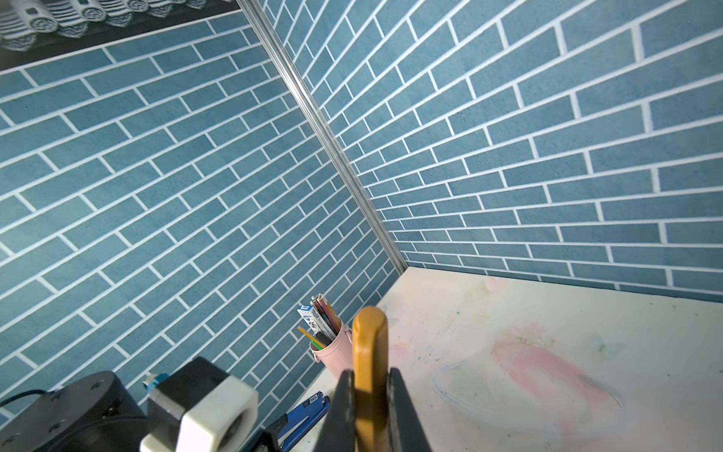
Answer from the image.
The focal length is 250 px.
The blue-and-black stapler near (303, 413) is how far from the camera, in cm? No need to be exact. 56
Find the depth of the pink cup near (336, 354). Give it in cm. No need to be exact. 58
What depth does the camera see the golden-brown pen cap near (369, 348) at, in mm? 82
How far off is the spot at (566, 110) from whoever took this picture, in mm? 358
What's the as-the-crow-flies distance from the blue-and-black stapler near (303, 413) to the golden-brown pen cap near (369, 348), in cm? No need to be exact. 60
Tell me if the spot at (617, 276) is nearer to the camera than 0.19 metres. no
